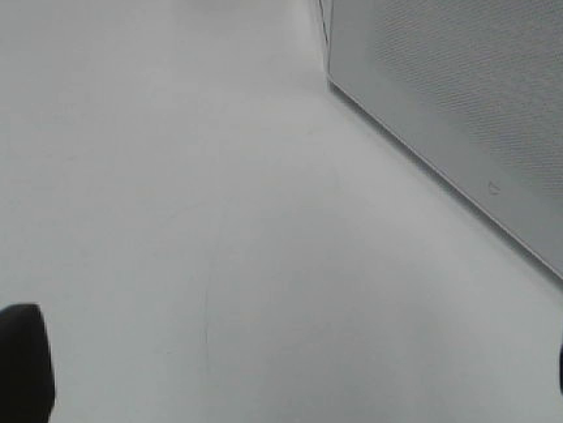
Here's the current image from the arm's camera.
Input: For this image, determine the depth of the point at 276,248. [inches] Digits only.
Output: 17.3
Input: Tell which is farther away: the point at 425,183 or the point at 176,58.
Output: point at 176,58
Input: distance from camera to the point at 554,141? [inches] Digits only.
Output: 14.3
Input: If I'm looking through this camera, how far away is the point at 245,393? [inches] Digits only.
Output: 14.8
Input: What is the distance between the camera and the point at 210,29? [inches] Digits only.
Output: 23.3
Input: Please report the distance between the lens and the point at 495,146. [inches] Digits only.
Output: 16.0
